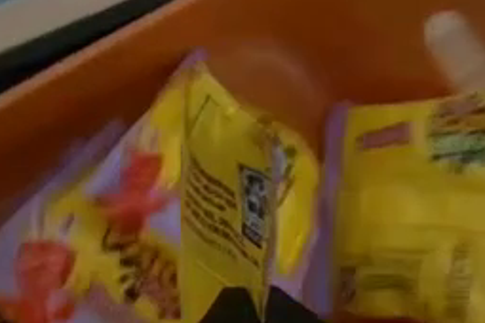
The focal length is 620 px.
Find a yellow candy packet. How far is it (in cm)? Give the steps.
Position in the image: (432, 160)
Endpoints: (419, 321), (440, 100)
Span in the image = sqrt((440 - 419)^2 + (321 - 100)^2) = 222 px
Physical span: about 7.0 cm
Distance = focal length * physical span / span in the image = 620 * 7.0 / 222 = 19.5 cm
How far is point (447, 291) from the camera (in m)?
0.182
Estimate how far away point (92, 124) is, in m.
0.196
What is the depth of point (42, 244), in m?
0.166
